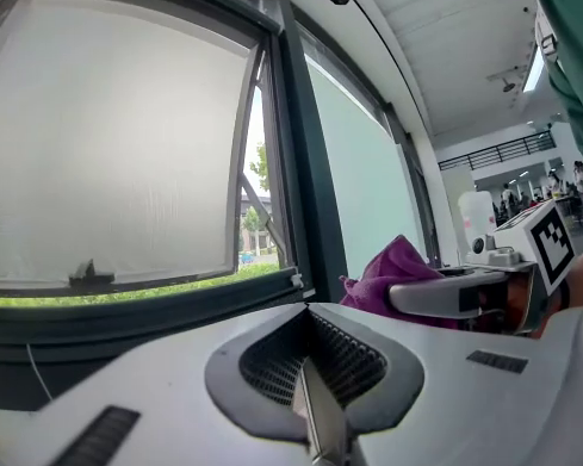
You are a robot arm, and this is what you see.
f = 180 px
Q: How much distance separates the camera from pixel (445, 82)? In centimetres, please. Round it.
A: Around 129 centimetres.
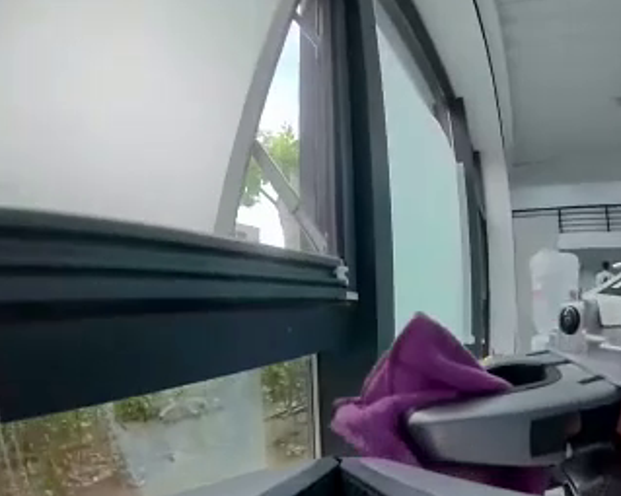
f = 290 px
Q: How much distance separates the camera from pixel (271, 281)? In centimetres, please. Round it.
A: Around 31 centimetres.
